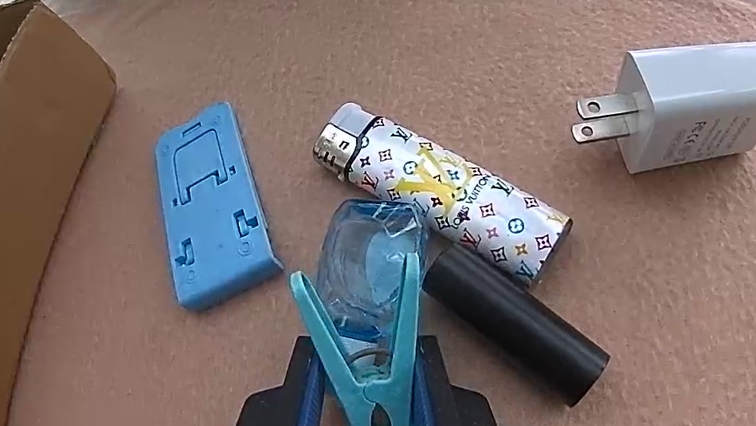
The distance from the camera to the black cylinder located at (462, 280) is 0.120 meters.
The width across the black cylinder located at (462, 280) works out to 0.014 meters.
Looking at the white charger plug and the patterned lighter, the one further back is the patterned lighter.
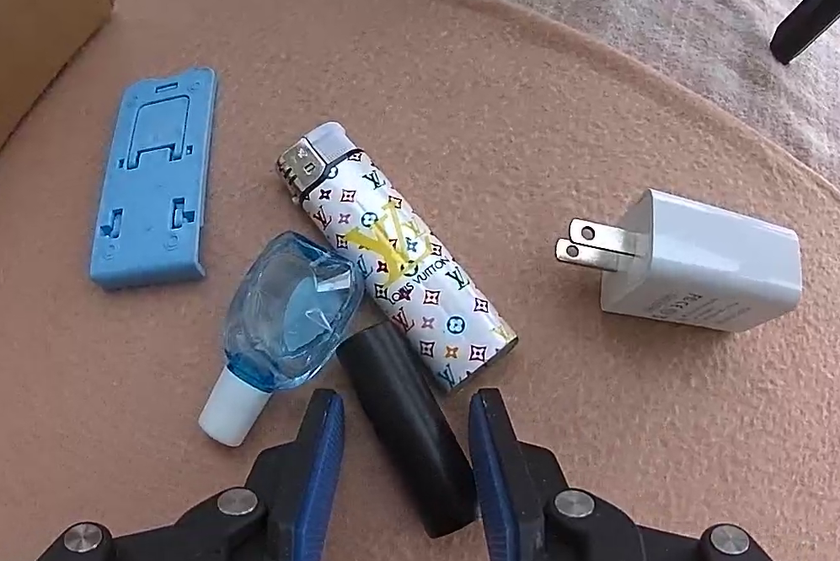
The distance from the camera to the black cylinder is 0.115 meters.
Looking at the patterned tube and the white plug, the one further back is the patterned tube.
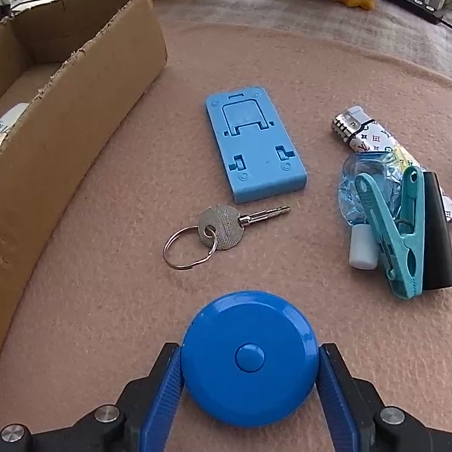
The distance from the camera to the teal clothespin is 0.121 meters.
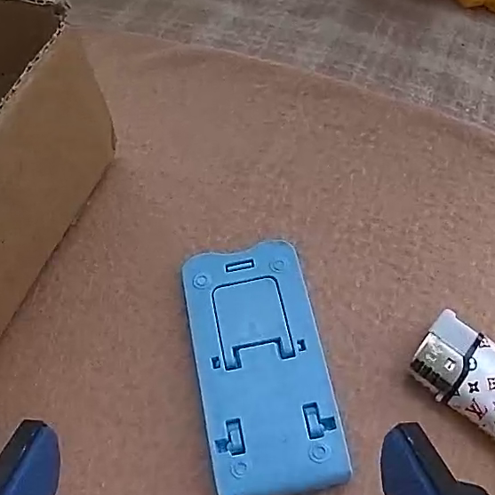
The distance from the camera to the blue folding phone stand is 0.150 meters.
